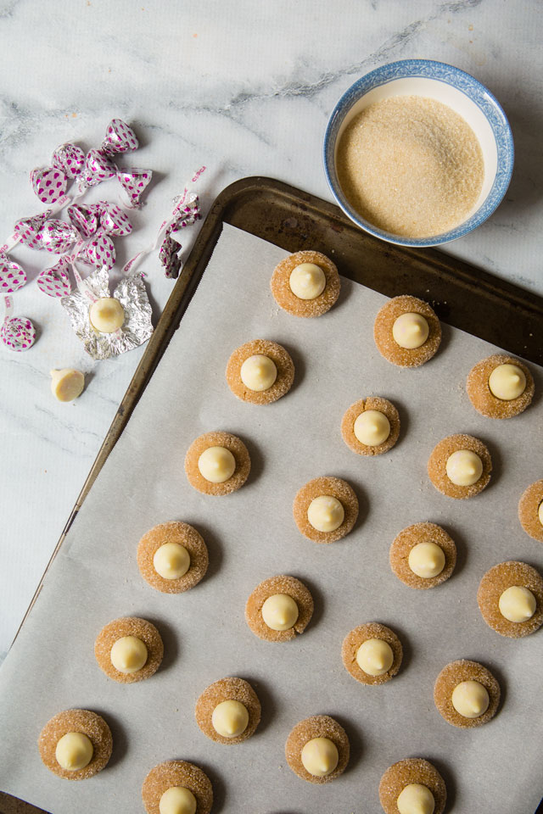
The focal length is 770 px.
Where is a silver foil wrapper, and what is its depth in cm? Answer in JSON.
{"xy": [131, 309], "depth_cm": 47.8}
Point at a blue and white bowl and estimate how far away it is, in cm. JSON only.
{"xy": [449, 95], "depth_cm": 45.1}
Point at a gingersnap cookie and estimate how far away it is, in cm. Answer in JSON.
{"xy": [406, 331], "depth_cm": 44.6}
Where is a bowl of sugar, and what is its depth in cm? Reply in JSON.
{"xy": [418, 153], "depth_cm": 44.7}
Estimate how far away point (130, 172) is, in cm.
47.7
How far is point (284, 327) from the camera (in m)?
0.468
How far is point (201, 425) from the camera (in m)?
0.466
